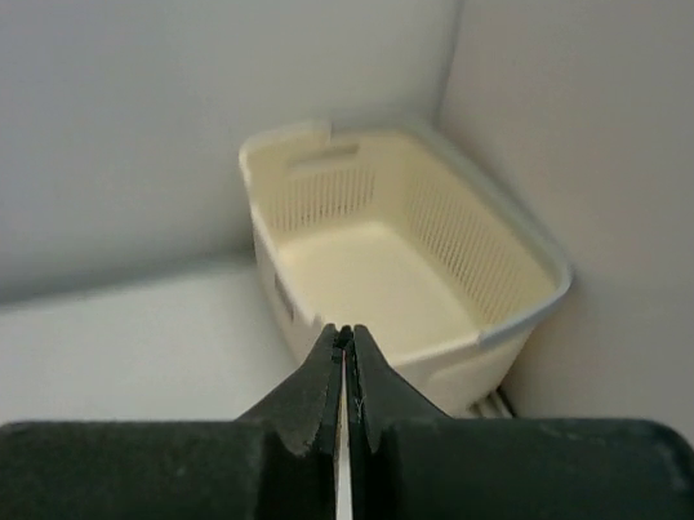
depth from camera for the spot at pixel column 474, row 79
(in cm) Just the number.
64.0
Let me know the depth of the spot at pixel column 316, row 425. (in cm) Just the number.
7.7
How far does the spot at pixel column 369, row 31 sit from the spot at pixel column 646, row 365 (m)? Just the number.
0.477
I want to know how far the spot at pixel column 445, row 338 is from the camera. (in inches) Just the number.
26.3
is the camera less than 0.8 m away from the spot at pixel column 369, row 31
yes
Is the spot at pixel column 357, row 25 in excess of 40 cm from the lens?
yes
